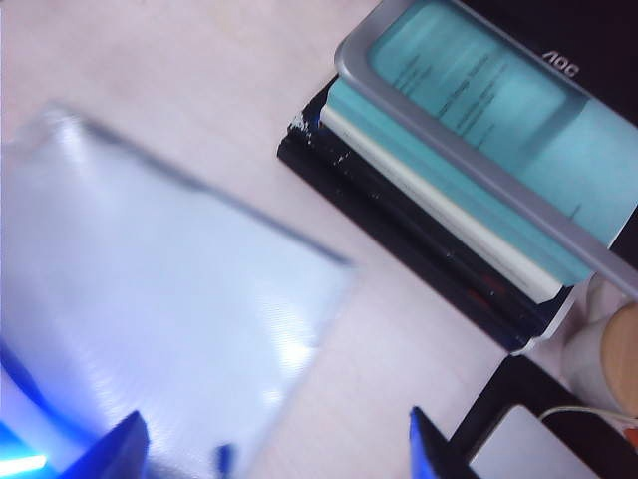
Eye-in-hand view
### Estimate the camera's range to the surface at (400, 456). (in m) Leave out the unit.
0.390

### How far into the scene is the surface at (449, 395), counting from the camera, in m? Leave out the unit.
0.408

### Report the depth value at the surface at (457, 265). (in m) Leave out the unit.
0.401

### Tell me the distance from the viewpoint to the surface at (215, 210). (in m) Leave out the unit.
0.430

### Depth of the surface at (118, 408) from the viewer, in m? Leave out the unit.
0.376

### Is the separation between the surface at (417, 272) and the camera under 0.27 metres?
no

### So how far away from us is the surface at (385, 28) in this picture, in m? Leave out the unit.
0.386

